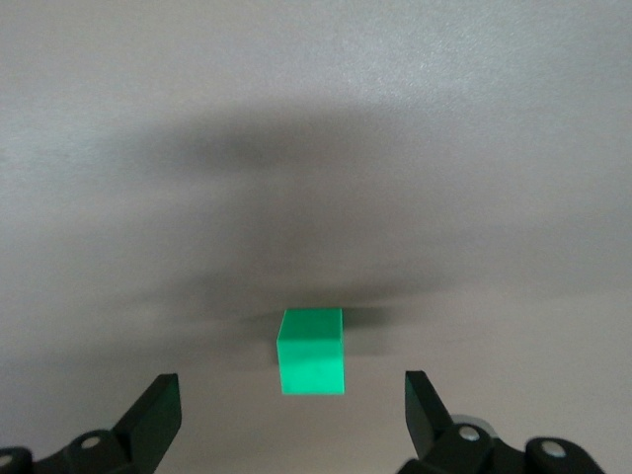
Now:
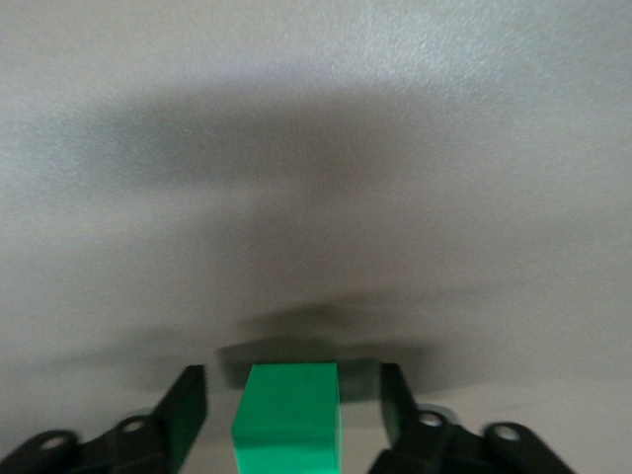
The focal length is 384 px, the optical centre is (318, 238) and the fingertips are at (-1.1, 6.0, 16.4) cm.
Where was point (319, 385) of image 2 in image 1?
[331, 320]
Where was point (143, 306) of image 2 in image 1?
[190, 261]
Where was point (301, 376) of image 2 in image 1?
[317, 314]
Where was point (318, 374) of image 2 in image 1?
[330, 314]
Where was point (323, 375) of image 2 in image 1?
[333, 315]
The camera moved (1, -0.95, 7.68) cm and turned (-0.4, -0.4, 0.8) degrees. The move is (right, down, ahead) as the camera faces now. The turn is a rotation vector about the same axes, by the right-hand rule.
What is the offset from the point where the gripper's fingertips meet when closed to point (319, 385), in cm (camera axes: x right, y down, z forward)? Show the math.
Match in image 1: (331, 320)
Lens distortion: small
Corrected for the turn = (331, 320) rotated by (0.4, 0.4, -0.8) degrees = (335, 317)
Parallax in y = 317 - 385 = -68 px
Pixels from centre = 317 - 238 = 79 px
Depth = (focal length * move down - pixels from centre * move ahead) / parallax = (384 * (-0.95) - 79 * 7.68) / (-68) = (-364.8 - 606.72) / (-68) = -971.52 / (-68) = 14.3 cm
Right of the camera = (x - centre x) * depth / focal length = (319 - 318) * 14.3 / 384 = 0.0 cm
Down from the camera = (y - centre y) * depth / focal length = (385 - 238) * 14.3 / 384 = 5.5 cm
From the fingertips = (right, down, depth) - fingertips = (0.0, 5.5, 14.3) - (-1.1, 6.0, 16.4) = (1.1, -0.5, -2.1) cm
If I closed now, would that point be between the fingertips? yes
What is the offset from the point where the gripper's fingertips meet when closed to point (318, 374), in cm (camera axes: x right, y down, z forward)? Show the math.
Match in image 1: (330, 314)
Lens distortion: small
Corrected for the turn = (330, 314) rotated by (0.4, 0.4, -0.8) degrees = (334, 311)
Parallax in y = 311 - 374 = -63 px
Pixels from centre = 311 - 238 = 73 px
Depth = (focal length * move down - pixels from centre * move ahead) / parallax = (384 * (-0.95) - 73 * 7.68) / (-63) = (-364.8 - 560.64) / (-63) = -925.44 / (-63) = 14.7 cm
Right of the camera = (x - centre x) * depth / focal length = (318 - 318) * 14.7 / 384 = 0.0 cm
Down from the camera = (y - centre y) * depth / focal length = (374 - 238) * 14.7 / 384 = 5.2 cm
From the fingertips = (right, down, depth) - fingertips = (0.0, 5.2, 14.7) - (-1.1, 6.0, 16.4) = (1.1, -0.8, -1.7) cm
If I closed now, would that point be between the fingertips? yes
